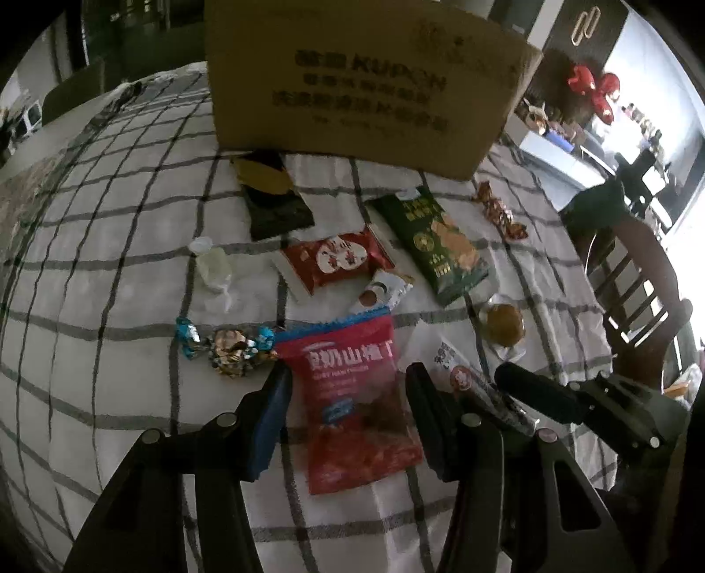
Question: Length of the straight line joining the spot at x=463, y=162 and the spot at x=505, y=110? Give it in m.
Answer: 0.064 meters

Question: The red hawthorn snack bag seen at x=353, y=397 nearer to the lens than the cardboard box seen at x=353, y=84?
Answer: yes

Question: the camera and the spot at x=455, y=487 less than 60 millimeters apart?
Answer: no

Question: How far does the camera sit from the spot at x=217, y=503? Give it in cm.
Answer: 4.4 centimeters

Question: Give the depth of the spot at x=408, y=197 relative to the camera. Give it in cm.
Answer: 17.7 centimeters

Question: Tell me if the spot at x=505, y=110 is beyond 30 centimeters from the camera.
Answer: no

